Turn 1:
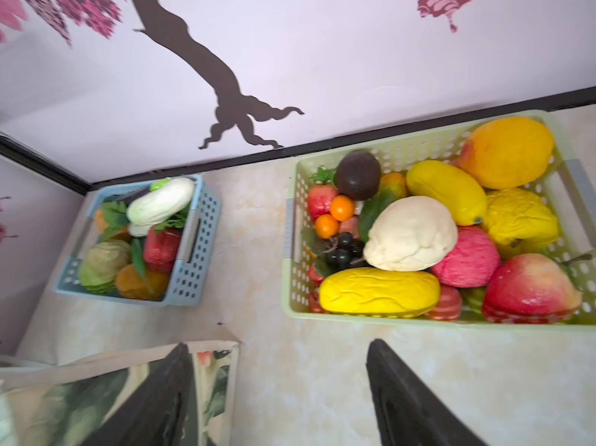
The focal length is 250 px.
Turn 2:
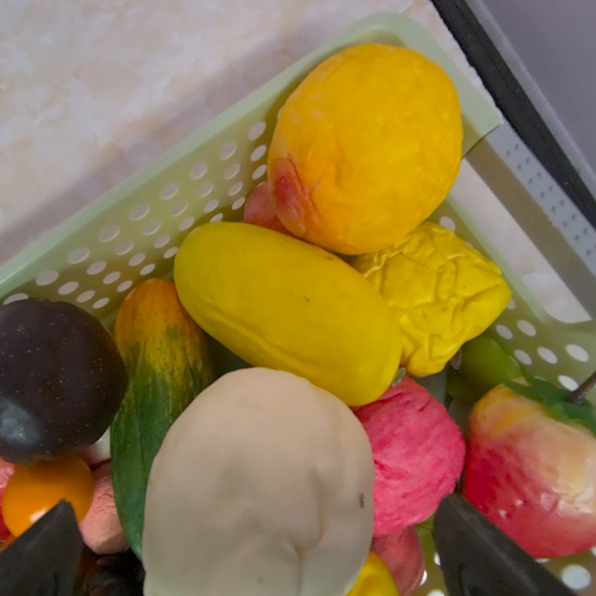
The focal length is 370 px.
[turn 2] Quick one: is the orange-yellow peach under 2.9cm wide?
No
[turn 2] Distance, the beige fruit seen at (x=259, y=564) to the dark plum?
About 9.1cm, straight-line.
